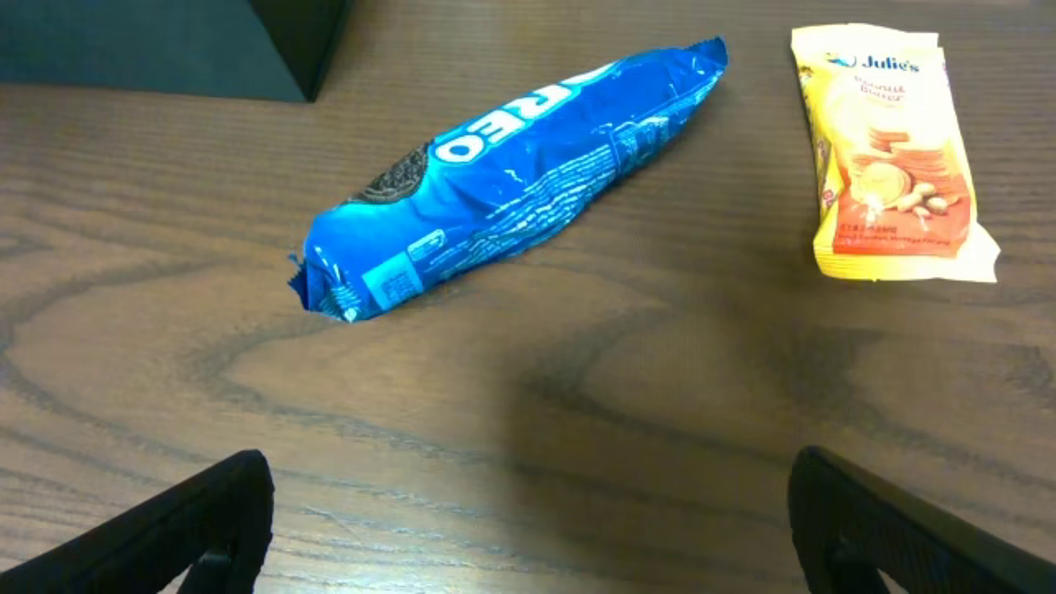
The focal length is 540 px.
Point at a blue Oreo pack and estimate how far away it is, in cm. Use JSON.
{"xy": [489, 188], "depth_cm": 19.3}
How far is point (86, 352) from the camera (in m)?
0.215
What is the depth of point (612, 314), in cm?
20.9
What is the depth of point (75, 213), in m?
0.241
